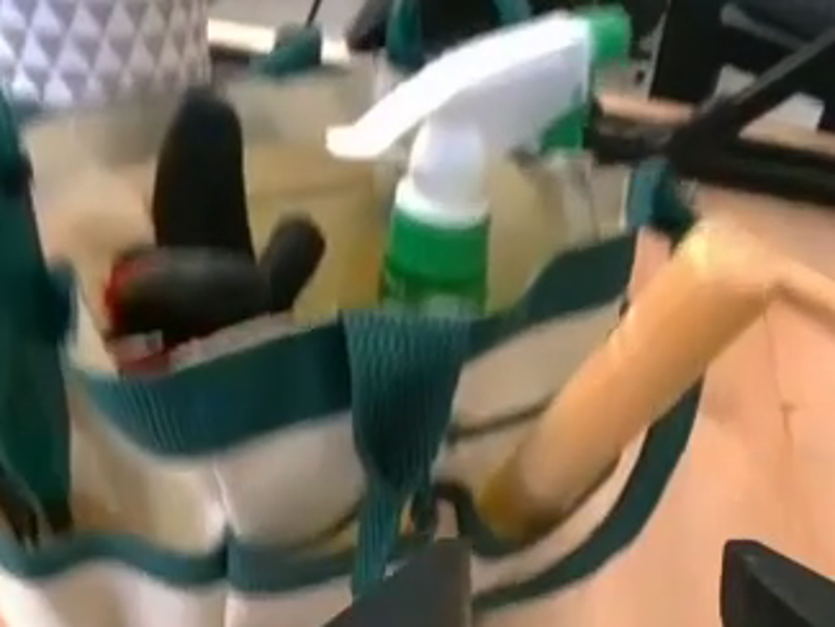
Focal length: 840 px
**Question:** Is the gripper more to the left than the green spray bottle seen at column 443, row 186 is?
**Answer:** no

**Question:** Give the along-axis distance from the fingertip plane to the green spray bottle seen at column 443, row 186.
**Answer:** Still 14.5 cm.

